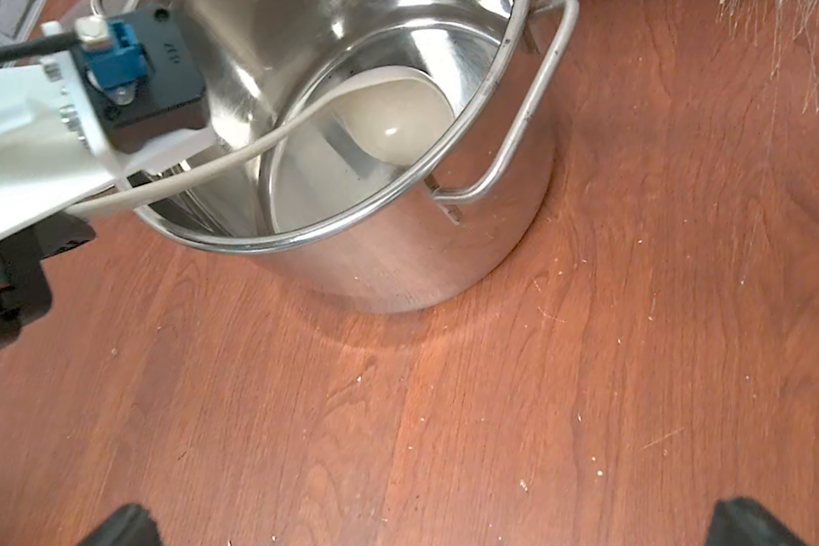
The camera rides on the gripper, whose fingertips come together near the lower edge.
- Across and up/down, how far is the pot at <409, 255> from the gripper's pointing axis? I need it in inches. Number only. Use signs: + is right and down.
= -0.8, 2.9
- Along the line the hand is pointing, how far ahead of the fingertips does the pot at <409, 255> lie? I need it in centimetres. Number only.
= 21.0
